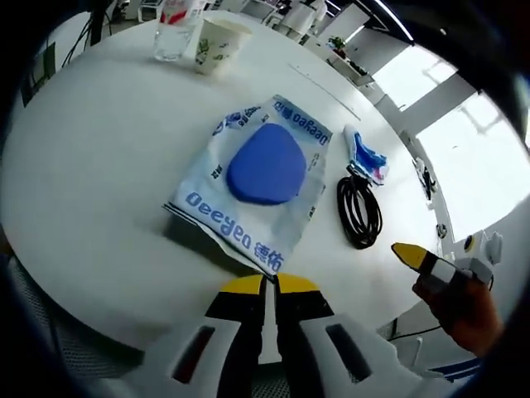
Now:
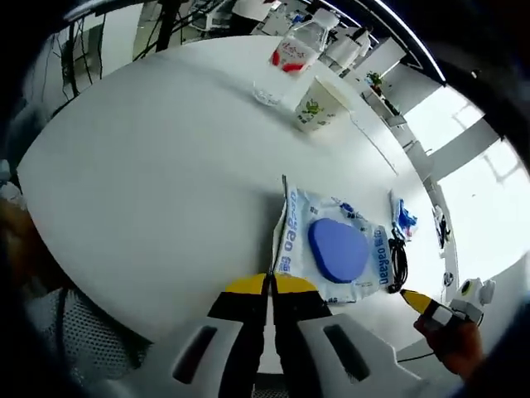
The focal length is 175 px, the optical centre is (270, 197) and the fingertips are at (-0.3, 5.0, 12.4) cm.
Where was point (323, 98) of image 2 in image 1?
[212, 32]
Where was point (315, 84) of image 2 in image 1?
[205, 25]
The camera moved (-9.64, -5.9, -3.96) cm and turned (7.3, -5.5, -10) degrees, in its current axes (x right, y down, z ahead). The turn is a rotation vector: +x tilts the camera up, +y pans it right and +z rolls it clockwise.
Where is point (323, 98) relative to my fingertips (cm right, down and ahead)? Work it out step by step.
In image 1: (212, 32)
Lens distortion: too large to triangulate
Estimated depth: about 20.2 cm
Right of the camera: about 7.2 cm
Down from the camera: about -13.4 cm
From the fingertips = (right, down, depth) - fingertips = (7.2, -13.4, 20.2) - (-0.3, 5.0, 12.4) = (7.5, -18.4, 7.8) cm
If I closed now, would that point be between the fingertips? no
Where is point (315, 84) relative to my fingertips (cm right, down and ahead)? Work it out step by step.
In image 1: (205, 25)
Lens distortion: too large to triangulate
Estimated depth: about 20.0 cm
Right of the camera: about 6.3 cm
Down from the camera: about -15.5 cm
From the fingertips = (right, down, depth) - fingertips = (6.3, -15.5, 20.0) - (-0.3, 5.0, 12.4) = (6.6, -20.5, 7.6) cm
If I closed now, would that point be between the fingertips? no
